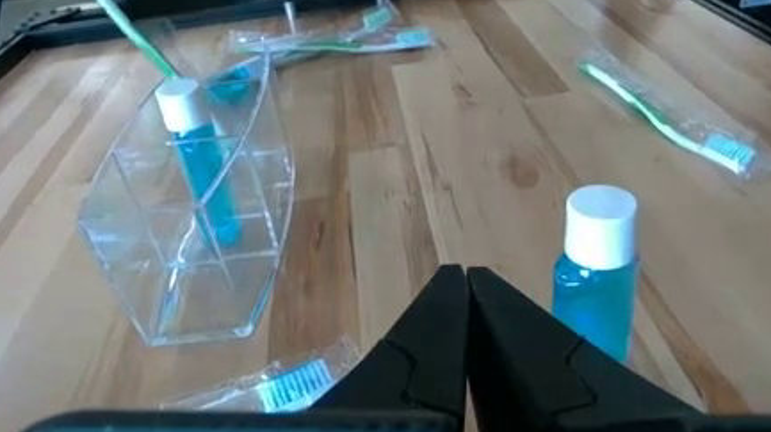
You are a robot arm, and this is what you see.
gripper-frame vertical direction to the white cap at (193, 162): down
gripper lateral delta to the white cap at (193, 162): left by 0.13 m
